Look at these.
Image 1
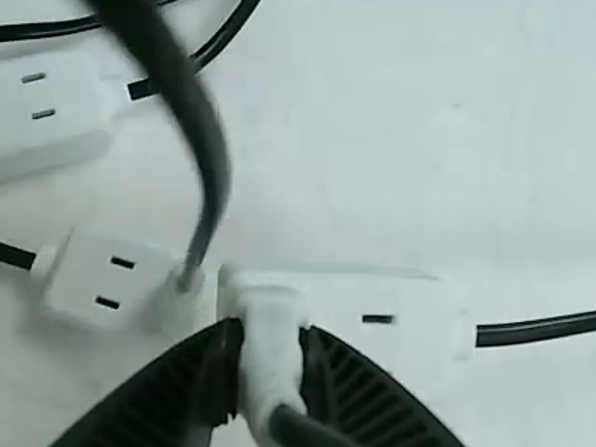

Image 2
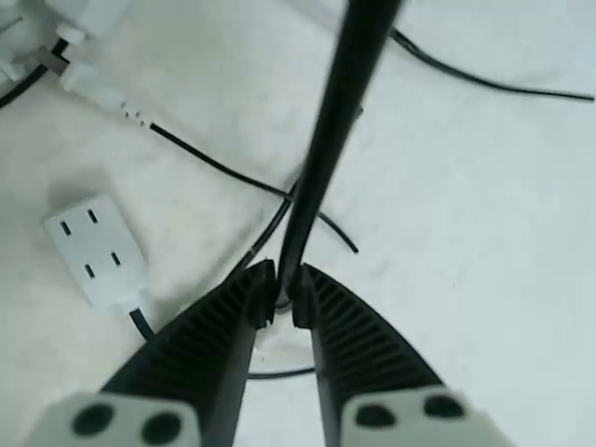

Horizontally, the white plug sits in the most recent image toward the left.
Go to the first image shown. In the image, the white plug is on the left.
